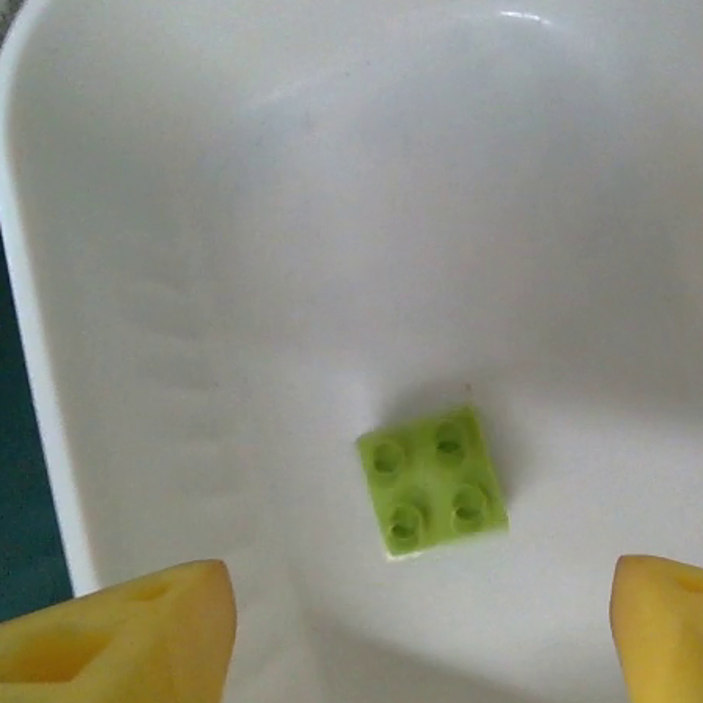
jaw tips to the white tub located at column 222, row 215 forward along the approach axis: 12.3 centimetres
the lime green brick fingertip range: 4.9 centimetres
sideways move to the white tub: 6.1 centimetres left
